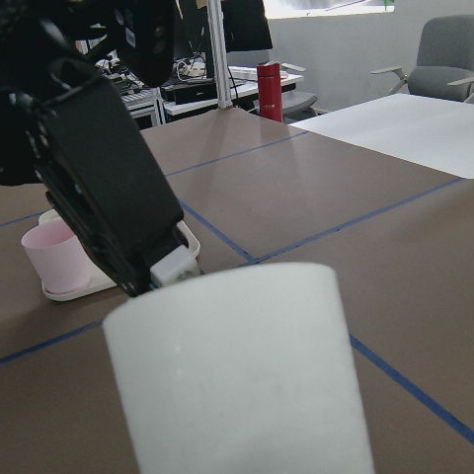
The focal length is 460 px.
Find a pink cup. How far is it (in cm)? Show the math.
Position in the image: (56, 254)
Edges: (40, 224), (75, 289)
Size in pixels = √((75 - 40)² + (289 - 224)²) = 74 px
Actual size ≈ 9.9 cm
Depth = focal length × actual size / size in pixels = 460 × 9.9 / 74 = 61.5 cm
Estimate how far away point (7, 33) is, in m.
0.19
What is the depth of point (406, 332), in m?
0.46
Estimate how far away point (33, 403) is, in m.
0.45
